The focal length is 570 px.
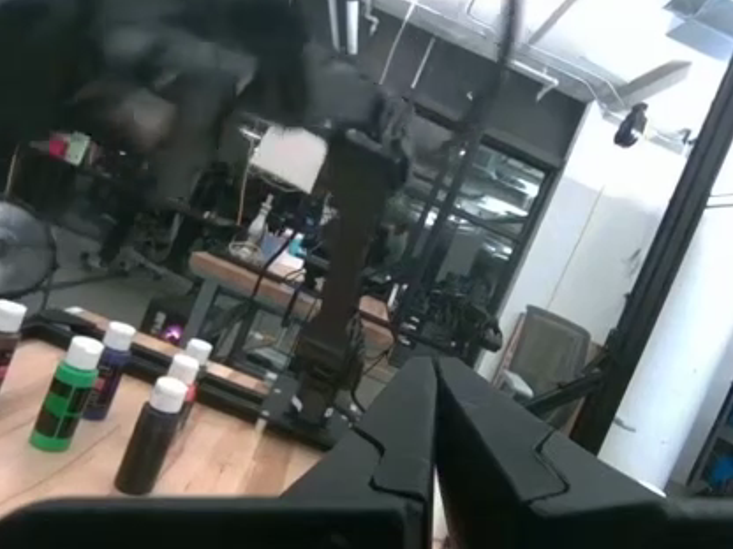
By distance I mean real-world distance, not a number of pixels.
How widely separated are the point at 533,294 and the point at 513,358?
56.99 inches

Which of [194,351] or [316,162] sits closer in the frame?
[194,351]

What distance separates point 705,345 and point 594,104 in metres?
2.203

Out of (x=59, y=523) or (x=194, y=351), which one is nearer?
(x=59, y=523)

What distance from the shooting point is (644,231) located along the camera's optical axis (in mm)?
4630

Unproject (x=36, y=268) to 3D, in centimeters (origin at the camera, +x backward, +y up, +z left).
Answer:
(-334.1, 3.4, 189.2)

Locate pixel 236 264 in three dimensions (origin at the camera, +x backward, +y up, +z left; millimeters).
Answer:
(-2217, 36, 494)

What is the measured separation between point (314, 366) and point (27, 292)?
3.249 m

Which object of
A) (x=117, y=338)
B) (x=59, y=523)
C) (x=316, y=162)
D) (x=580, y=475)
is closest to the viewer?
(x=59, y=523)

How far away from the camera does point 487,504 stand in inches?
2.89

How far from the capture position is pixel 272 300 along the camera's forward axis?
213.4 centimetres

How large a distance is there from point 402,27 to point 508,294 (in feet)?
7.865

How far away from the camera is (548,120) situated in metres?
4.791

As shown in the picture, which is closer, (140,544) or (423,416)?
(140,544)

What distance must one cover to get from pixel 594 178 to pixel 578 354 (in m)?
1.981

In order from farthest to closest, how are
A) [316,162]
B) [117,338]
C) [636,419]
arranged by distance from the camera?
[636,419] > [316,162] > [117,338]

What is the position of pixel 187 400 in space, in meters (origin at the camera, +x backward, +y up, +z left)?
(-0.599, -0.131, 0.185)

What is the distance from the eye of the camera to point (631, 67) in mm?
4235

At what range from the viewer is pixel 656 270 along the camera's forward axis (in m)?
0.744

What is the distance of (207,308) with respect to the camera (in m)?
2.185

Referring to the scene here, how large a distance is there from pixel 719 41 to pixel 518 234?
207.6 centimetres

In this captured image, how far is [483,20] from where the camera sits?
174.09 inches

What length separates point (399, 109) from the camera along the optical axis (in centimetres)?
56.5
